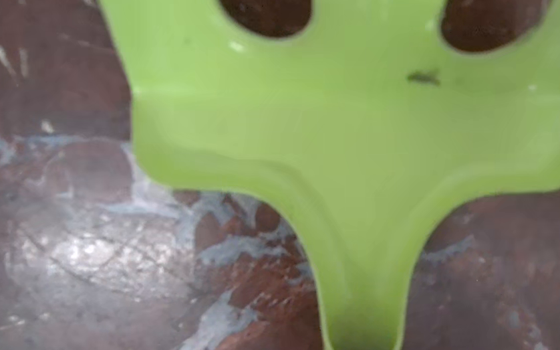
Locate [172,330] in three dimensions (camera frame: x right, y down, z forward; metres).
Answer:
(-0.023, 0.032, 0.101)

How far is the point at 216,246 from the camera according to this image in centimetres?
9.3

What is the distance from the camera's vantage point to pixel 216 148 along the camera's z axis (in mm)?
74

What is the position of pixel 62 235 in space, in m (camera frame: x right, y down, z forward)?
(-0.041, 0.011, 0.094)

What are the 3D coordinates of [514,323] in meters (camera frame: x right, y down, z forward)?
(0.056, 0.033, 0.098)

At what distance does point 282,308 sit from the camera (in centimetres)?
9.8

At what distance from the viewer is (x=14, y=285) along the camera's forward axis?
0.10m

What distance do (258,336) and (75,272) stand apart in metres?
0.04

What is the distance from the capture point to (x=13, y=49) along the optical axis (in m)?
0.08

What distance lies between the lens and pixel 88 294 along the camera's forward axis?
9.8 centimetres

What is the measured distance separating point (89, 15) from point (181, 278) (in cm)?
4.7

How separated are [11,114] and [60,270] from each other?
2.9cm

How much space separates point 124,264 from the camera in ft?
0.31

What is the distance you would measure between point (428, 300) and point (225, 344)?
4.6cm

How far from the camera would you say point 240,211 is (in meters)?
0.09

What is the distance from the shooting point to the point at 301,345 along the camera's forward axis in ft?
0.33
